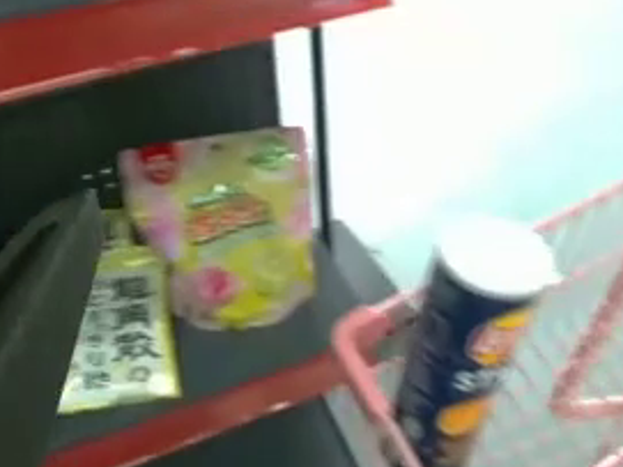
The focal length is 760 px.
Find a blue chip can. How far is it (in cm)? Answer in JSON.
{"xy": [493, 274], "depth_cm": 43.0}
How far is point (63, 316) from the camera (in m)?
0.106
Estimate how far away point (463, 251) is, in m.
0.441
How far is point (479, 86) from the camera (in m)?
1.970
